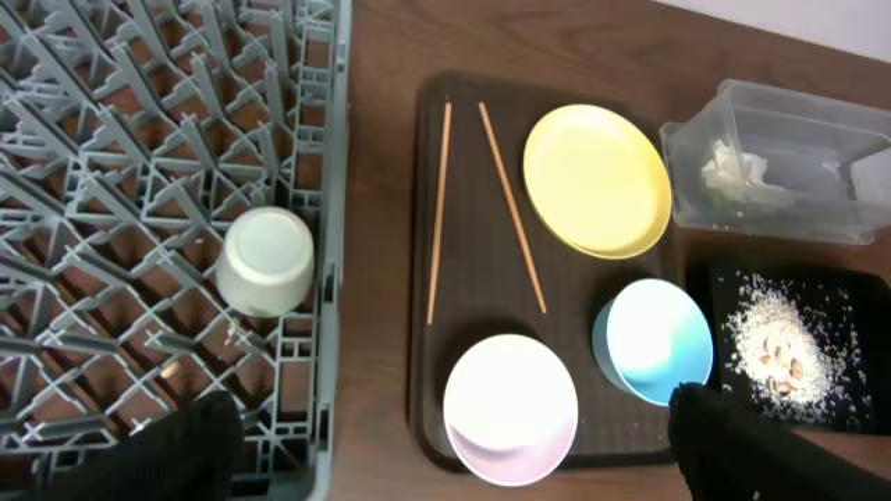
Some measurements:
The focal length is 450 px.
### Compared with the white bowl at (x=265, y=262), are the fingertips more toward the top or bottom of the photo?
bottom

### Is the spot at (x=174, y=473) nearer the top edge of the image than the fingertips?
no

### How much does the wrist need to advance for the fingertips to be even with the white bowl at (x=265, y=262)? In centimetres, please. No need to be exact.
20 centimetres

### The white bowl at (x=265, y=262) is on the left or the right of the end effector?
left

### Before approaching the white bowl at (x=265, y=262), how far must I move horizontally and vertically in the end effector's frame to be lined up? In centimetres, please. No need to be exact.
left by 12 centimetres and down by 7 centimetres

